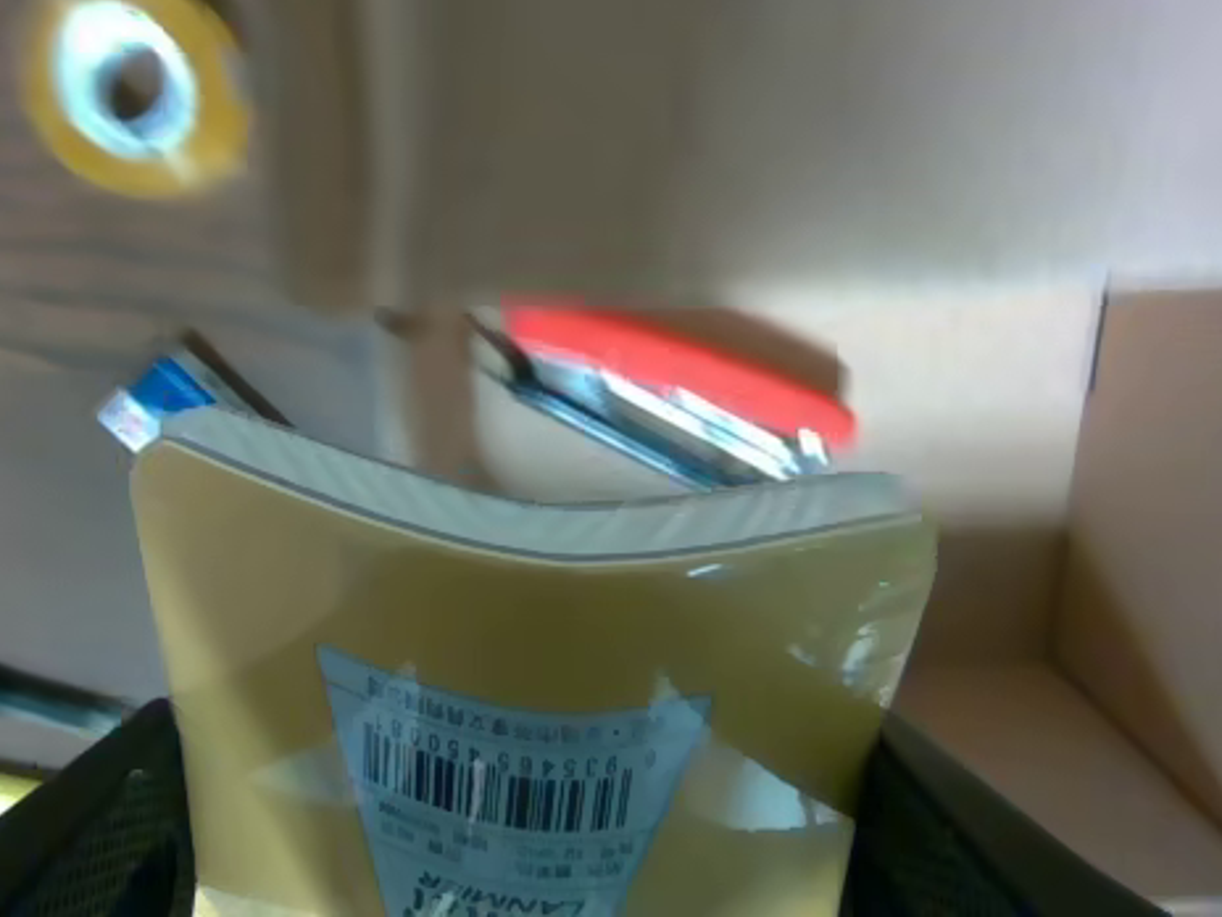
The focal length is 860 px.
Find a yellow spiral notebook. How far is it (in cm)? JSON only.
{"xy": [533, 704], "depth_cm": 6.9}
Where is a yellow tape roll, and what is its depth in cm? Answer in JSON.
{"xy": [117, 19], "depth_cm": 21.6}
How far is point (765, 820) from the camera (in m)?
0.076
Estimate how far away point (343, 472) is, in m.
0.075
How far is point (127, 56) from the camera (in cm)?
22.5
